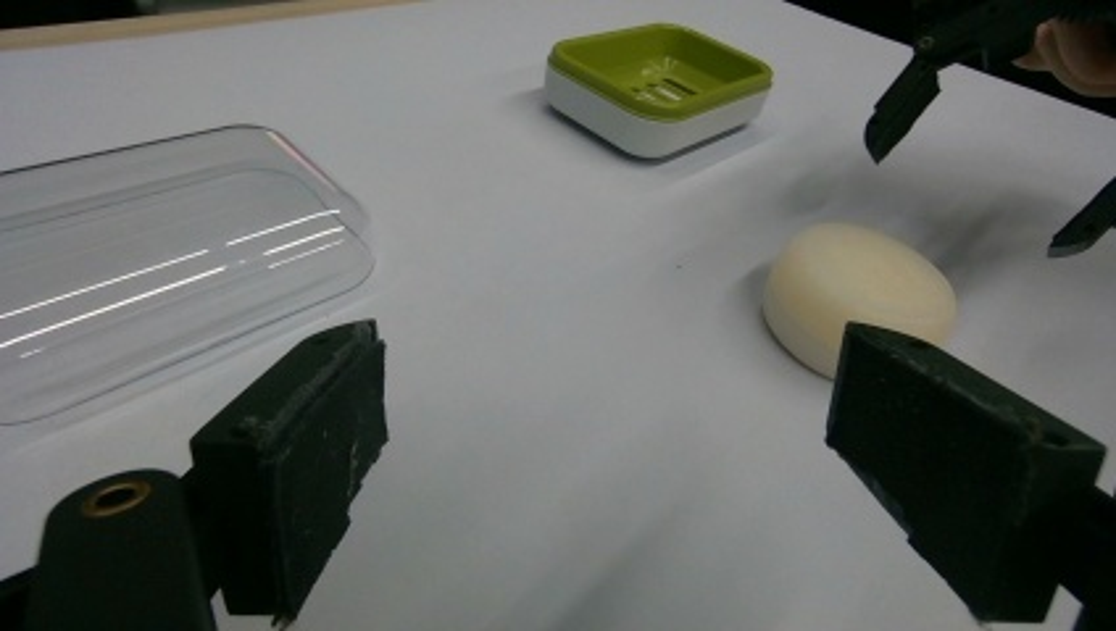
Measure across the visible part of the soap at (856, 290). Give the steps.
True size ≈ 6.8 cm
Opposite edges: (768, 319), (933, 266)
Apparent size = √((933 − 768)² + (319 − 266)²) = 173 px
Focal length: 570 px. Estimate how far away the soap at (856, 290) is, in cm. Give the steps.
Depth = focal length × true size ÷ apparent size = 570 × 6.8 ÷ 173 = 22.4 cm
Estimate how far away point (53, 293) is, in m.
0.194
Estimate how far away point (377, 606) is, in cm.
14.5
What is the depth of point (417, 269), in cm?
23.3
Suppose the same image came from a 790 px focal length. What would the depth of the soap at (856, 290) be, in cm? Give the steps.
Depth = focal length × true size ÷ apparent size = 790 × 6.8 ÷ 173 = 31.1 cm
